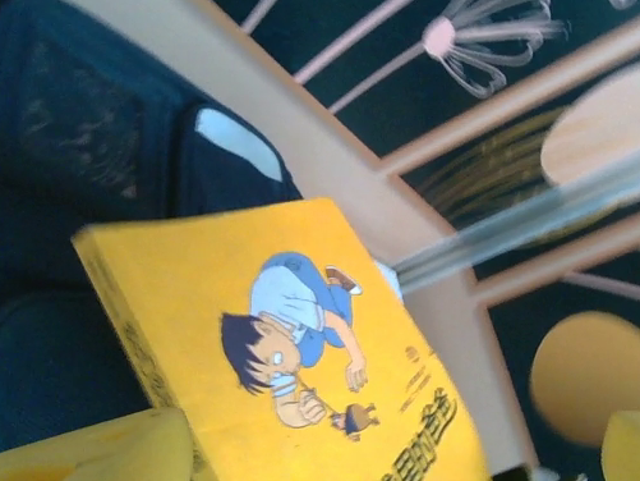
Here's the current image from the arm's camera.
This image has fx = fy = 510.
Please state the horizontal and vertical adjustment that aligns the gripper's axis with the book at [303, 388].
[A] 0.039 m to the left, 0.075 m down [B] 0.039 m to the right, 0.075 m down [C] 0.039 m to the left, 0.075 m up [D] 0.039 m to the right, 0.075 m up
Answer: [A]
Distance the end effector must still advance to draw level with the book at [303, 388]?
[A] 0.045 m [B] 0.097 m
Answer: [B]
